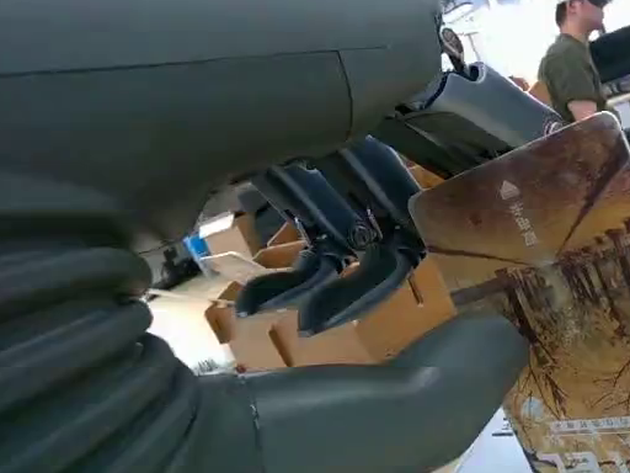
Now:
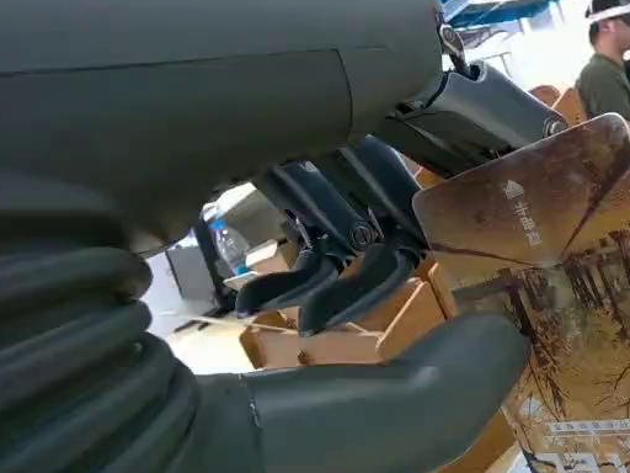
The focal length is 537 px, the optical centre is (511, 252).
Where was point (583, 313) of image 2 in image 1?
moved
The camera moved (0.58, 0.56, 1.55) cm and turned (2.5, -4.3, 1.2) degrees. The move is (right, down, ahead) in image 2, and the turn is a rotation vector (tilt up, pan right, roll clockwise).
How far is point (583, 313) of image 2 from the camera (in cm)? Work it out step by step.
In image 1: it moved, so can't triangulate
Estimated depth: about 13.8 cm
